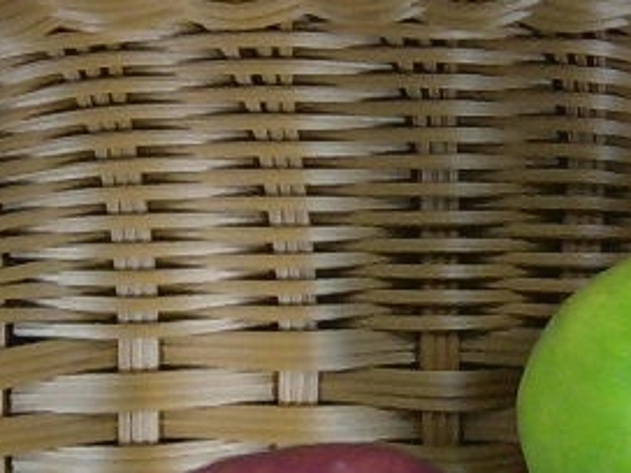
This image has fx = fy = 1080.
How much distance lies between point (567, 77) and point (608, 207), point to point? Give it in inches.
Answer: The segment joining point (567, 77) and point (608, 207) has a length of 1.2 inches.
How far from point (135, 68) is point (291, 140)? Give it in inches.
Answer: Point (291, 140) and point (135, 68) sit about 1.4 inches from each other.
What is the depth value of point (608, 207)? Give it in inches.
Answer: Looking through the camera, point (608, 207) is about 9.5 inches away.
